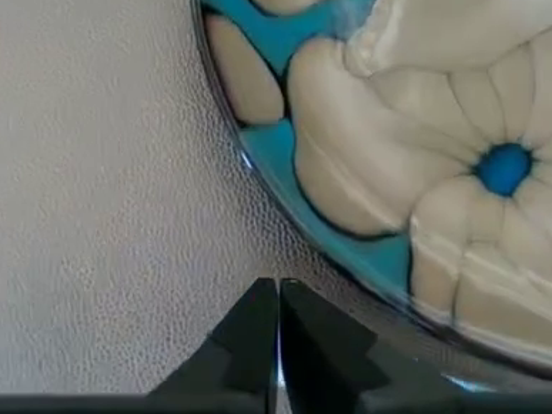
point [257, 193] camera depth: 13.6 centimeters
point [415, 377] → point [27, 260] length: 11.1 centimeters
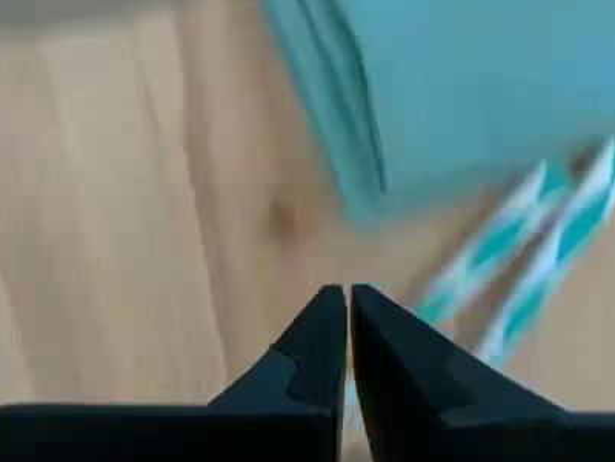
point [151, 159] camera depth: 18.4 centimeters
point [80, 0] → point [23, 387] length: 15.7 centimeters
